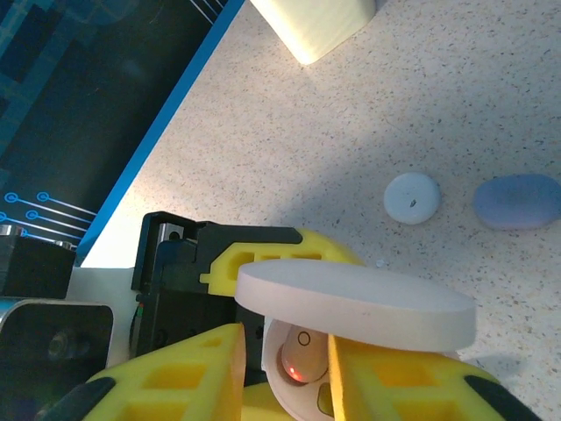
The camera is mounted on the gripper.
Pixel [405, 151] lies at roughly 349mm from the camera.
The direct distance between the white round case at pixel [359, 307] and pixel [501, 89] works out to 341mm.
Between the white round case at pixel [359, 307] and pixel [501, 89], the lens is nearest to the white round case at pixel [359, 307].
In camera coordinates, pixel [165, 288] has a depth of 131mm.
Of pixel [327, 216] and pixel [415, 248], the one with the larger depth is pixel [327, 216].
Looking through the camera, pixel [218, 311] is about 153mm away.
